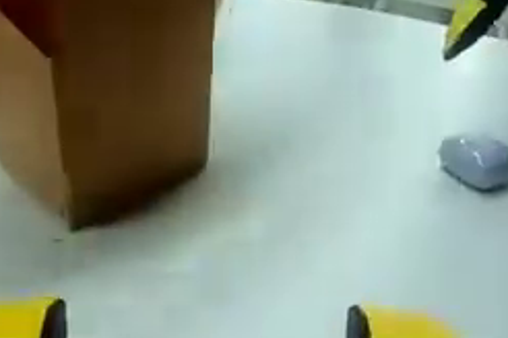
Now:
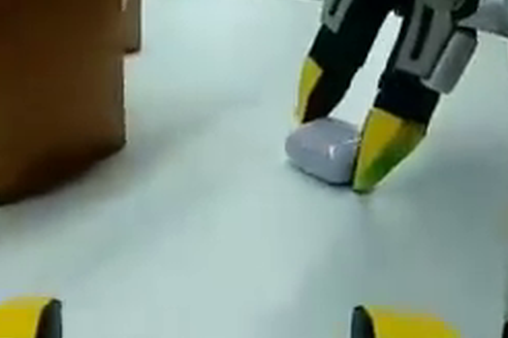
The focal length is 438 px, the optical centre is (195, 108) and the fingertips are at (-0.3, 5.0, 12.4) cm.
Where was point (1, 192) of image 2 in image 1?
[78, 210]
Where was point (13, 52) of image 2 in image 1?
[100, 61]
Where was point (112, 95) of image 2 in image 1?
[202, 110]
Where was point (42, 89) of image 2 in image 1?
[129, 102]
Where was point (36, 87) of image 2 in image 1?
[122, 100]
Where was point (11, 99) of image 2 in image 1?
[95, 112]
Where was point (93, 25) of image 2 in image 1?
[188, 34]
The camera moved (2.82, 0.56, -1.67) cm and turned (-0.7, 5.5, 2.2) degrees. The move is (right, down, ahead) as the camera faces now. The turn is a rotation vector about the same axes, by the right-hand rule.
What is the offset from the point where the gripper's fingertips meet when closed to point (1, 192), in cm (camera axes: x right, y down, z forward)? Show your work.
Same point in image 1: (78, 210)
Lens distortion: too large to triangulate
Estimated depth ≈ 20.6 cm
Right of the camera ≈ -10.0 cm
Down from the camera ≈ 4.3 cm
From the fingertips = (right, down, depth) - fingertips = (-10.0, 4.3, 20.6) - (-0.3, 5.0, 12.4) = (-9.7, -0.7, 8.2) cm
Would the fingertips close on that exact spot? no
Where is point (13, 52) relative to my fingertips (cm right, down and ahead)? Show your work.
Same point in image 1: (100, 61)
Lens distortion: too large to triangulate
Estimated depth ≈ 19.4 cm
Right of the camera ≈ -8.7 cm
Down from the camera ≈ -2.7 cm
From the fingertips = (right, down, depth) - fingertips = (-8.7, -2.7, 19.4) - (-0.3, 5.0, 12.4) = (-8.4, -7.7, 7.0) cm
Would the fingertips close on that exact spot? no
